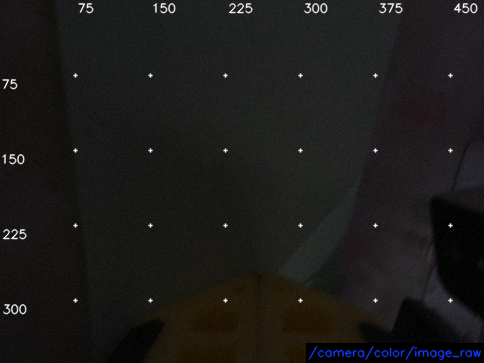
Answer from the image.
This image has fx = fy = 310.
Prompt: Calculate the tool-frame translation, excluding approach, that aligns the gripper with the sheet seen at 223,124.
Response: left 8 millimeters; up 47 millimeters

